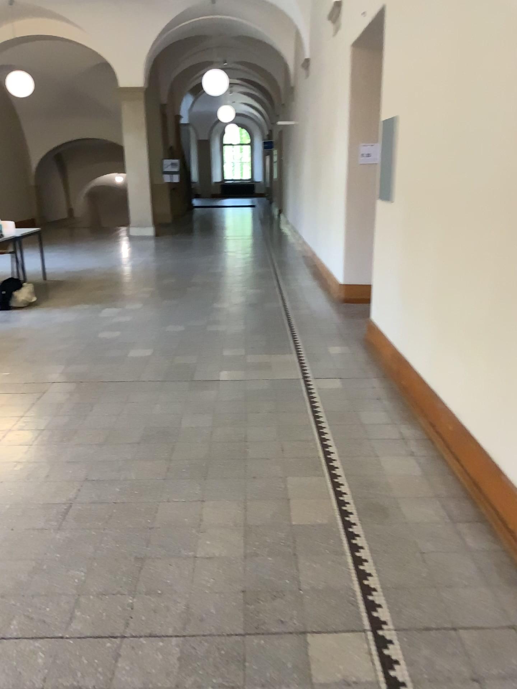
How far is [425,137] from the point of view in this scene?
3.33 m

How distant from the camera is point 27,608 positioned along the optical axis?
6.60ft

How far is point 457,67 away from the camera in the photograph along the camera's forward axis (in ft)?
9.24

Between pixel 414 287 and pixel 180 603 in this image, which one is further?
pixel 414 287

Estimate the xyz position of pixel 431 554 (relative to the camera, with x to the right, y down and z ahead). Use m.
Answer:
(0.69, 0.86, 2.28)

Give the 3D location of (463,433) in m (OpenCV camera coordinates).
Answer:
(1.01, 0.48, 2.83)

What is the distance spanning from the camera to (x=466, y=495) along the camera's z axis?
2.67 metres

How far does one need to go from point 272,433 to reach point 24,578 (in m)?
1.57

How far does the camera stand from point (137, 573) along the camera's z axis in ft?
7.17

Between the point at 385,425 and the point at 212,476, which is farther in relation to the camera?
the point at 385,425

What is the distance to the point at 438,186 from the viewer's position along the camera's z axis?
3.12 m

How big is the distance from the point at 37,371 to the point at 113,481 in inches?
75.8

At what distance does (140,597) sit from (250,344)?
307 cm

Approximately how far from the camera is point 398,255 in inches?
157

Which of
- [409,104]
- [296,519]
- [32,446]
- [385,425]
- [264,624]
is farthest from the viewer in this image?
[409,104]

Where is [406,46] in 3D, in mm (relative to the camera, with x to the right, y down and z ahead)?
(1005, -1962, 3867)

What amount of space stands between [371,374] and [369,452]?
128cm

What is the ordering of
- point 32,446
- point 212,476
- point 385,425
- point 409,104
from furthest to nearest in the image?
point 409,104 → point 385,425 → point 32,446 → point 212,476

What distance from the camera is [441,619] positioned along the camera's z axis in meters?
1.95

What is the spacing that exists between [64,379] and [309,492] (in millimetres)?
2297

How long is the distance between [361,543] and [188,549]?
0.70m

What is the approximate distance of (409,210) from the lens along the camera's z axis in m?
3.72

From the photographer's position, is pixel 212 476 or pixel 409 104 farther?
pixel 409 104
